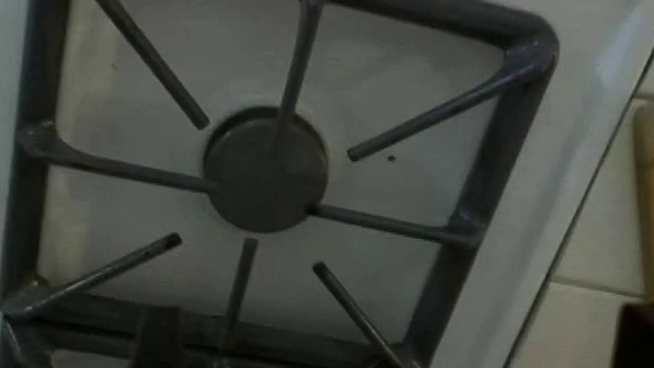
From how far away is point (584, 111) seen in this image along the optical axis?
0.44 metres

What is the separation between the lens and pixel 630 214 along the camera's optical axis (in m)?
0.47

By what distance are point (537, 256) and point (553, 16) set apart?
13.7 cm

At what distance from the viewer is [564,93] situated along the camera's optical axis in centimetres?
43.7

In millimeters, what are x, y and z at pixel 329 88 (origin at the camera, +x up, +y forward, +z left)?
(50, 430, 0)

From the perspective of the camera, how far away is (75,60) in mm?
407

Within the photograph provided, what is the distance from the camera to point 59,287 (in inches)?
17.01

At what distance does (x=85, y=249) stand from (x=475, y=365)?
0.818ft

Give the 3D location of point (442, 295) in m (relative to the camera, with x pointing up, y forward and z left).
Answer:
(-0.067, 0.485, -0.068)

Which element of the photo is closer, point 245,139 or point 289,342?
point 245,139

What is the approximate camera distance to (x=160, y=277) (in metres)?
0.47

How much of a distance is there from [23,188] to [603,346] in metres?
0.35

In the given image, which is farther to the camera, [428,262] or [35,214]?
[428,262]

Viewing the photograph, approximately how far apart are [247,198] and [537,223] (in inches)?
6.54

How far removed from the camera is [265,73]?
421mm

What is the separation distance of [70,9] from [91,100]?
48 mm

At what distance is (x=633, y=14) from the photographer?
1.385ft

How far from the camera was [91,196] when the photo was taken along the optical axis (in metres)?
0.45

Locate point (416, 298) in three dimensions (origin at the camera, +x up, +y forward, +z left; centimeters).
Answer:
(-7.0, 49.2, -5.4)

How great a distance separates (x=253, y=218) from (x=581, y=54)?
7.48 inches
